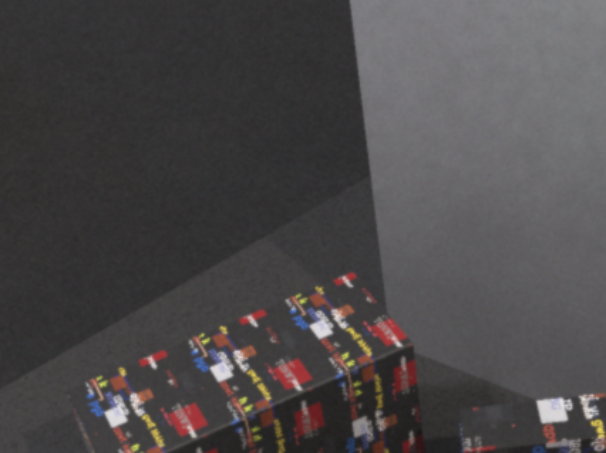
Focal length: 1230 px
* **depth margin pixel [118, 223] over pixel [39, 439] (centimetres):** 160.1
* **nearest to cam (pixel [538, 388]|pixel [283, 73]):** pixel [538, 388]
* **sensor-to-pixel [389, 259] distance (centimetres):** 66.5
